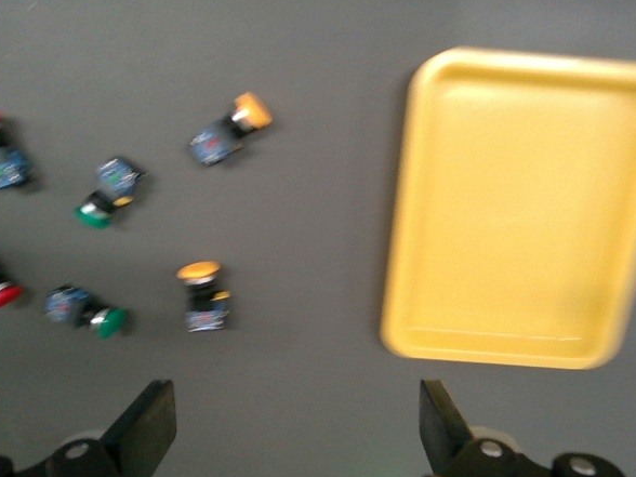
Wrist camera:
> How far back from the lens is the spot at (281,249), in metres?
About 0.488 metres
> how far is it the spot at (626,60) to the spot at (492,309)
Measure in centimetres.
About 29.6 centimetres
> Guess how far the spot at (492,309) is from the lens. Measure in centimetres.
About 49.5 centimetres
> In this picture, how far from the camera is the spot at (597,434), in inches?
About 20.9 inches
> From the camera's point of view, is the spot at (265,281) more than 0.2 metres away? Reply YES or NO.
YES
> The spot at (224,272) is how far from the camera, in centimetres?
About 49.7 centimetres
